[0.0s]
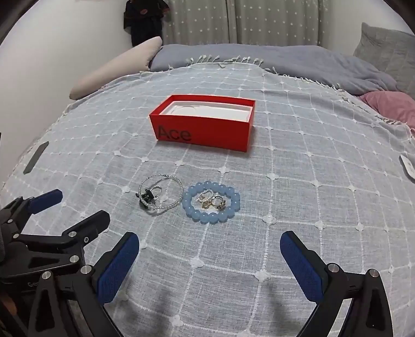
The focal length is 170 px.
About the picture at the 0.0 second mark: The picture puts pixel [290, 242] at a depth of 8.9cm.
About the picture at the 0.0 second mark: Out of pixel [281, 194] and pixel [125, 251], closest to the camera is pixel [125, 251].
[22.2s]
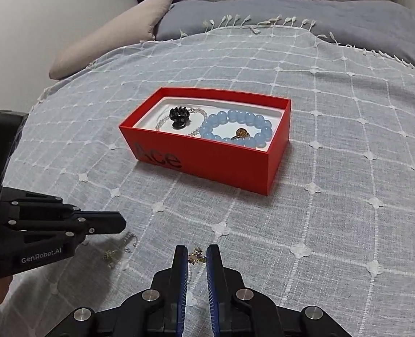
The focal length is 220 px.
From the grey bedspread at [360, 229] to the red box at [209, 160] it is 16.0cm.
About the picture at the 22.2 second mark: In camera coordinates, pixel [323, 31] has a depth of 51.3cm.
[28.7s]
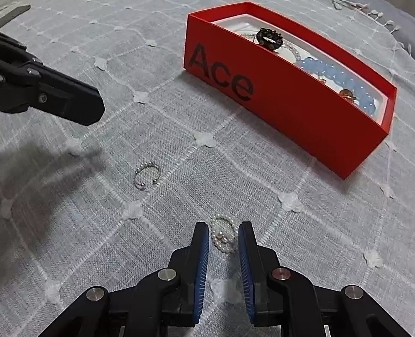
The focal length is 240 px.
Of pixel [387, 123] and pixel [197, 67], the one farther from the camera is pixel [197, 67].
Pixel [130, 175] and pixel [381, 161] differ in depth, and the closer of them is pixel [130, 175].
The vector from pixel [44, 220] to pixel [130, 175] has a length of 6.5cm.
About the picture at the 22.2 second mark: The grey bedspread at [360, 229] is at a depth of 16.4cm.
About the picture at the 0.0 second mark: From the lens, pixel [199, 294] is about 13.5cm away.
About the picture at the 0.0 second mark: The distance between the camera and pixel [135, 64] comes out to 76.0cm.
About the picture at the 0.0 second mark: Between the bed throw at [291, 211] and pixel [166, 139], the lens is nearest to the bed throw at [291, 211].
